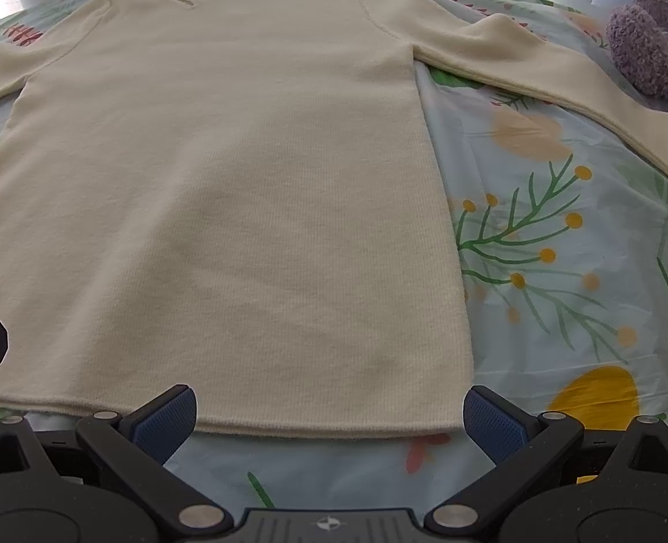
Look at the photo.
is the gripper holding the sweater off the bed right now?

no, the sweater is lying flat on the sheet.

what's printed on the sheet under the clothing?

leafy sprigs and flowers

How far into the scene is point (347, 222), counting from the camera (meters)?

0.255 m

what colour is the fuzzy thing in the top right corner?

it's a greyish purple.

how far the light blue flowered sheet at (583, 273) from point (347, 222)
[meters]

0.152 m

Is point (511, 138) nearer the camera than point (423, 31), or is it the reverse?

Point (511, 138)

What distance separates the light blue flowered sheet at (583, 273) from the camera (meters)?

0.239 m

